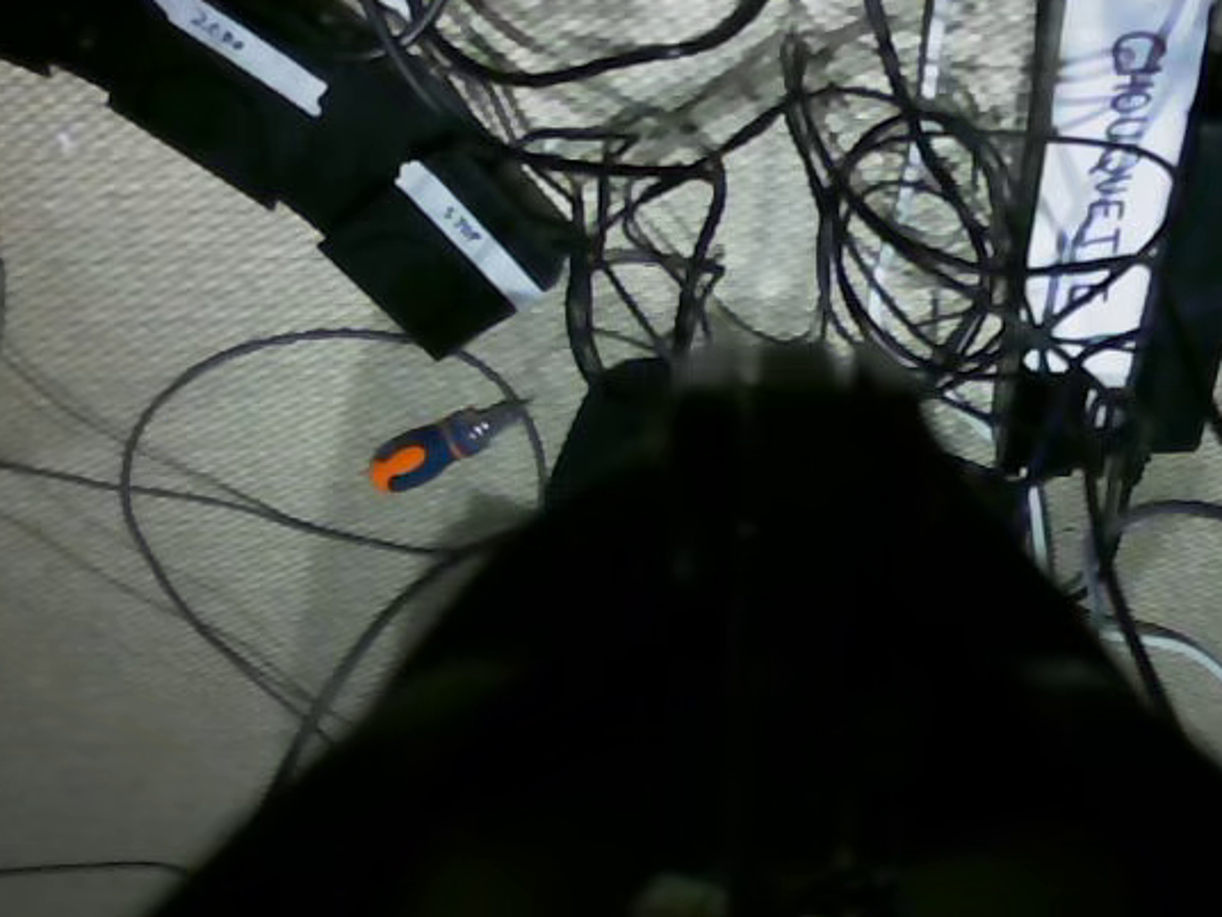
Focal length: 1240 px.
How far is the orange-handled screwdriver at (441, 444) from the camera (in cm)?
79.2
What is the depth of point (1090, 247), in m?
0.646
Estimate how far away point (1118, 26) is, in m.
0.581
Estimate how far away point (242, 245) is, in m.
0.697
